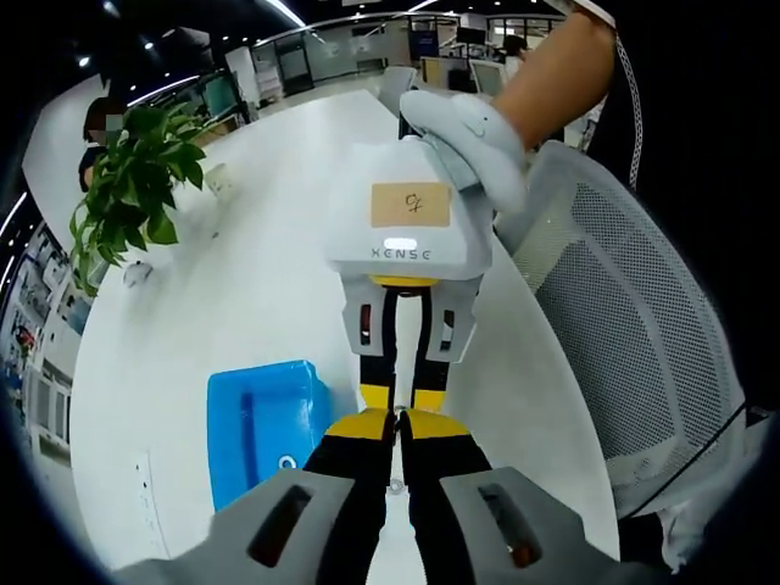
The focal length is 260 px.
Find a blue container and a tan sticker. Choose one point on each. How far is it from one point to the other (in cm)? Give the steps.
Blue container: at (266, 411), depth ≈ 22.7 cm
Tan sticker: at (399, 204), depth ≈ 8.0 cm
Gap in the image plane ≈ 20.5 cm
Depth gap = 22.7 - 8.0 = 14.7 cm
Total distance = sqrt(gap in the image plane^2 + depth gap^2) = sqrt(20.5^2 + 14.7^2) = 25.2 cm
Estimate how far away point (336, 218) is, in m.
0.08
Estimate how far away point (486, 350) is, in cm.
24.7
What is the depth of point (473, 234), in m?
0.08
